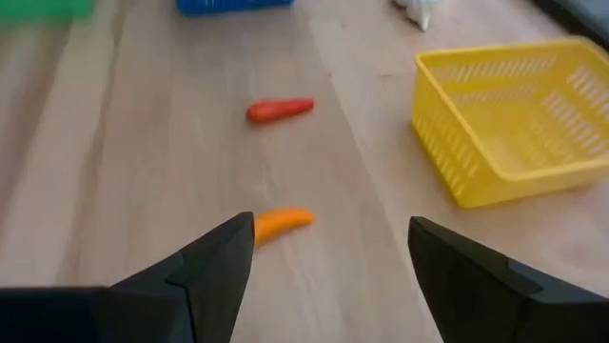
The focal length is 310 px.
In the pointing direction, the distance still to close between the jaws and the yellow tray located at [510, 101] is 17.8 centimeters.
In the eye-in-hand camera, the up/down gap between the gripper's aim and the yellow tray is 2.1 centimeters up.
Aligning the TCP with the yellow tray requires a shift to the right.
